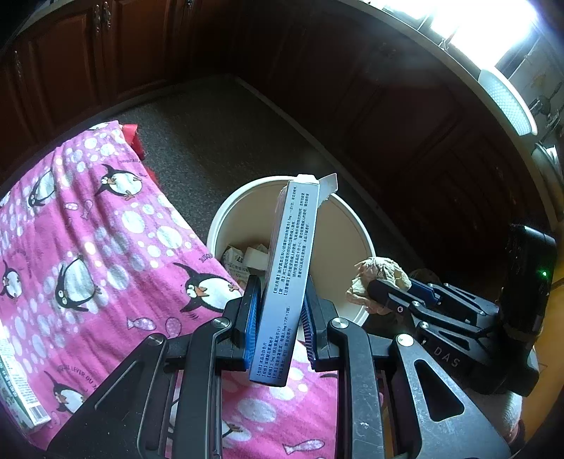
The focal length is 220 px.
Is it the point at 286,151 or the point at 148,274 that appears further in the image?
the point at 286,151

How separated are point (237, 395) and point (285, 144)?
3.537 feet

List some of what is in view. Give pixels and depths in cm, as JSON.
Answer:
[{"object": "cloth-covered table", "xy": [105, 248], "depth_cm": 14.2}, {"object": "carton", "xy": [292, 260], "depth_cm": 10.3}]

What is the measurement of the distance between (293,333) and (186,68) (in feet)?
4.443

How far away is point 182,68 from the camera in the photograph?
0.869 meters

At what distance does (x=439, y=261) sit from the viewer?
87.2 cm

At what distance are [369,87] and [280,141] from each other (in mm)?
519

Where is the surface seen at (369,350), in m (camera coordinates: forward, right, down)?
(0.064, 0.032, 0.042)

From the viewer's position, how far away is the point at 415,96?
56.9 cm

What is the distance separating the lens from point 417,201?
2.692ft

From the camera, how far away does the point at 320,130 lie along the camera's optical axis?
99.0cm

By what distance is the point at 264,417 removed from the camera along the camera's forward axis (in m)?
0.106

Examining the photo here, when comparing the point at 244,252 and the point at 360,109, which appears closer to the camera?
the point at 244,252

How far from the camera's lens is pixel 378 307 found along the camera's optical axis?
0.163m

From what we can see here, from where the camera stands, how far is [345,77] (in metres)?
0.720

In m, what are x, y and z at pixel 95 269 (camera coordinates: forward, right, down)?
(0.131, -0.154, 0.032)

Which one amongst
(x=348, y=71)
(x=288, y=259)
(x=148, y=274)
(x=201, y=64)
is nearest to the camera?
(x=288, y=259)

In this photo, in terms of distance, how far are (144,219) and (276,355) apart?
0.511ft
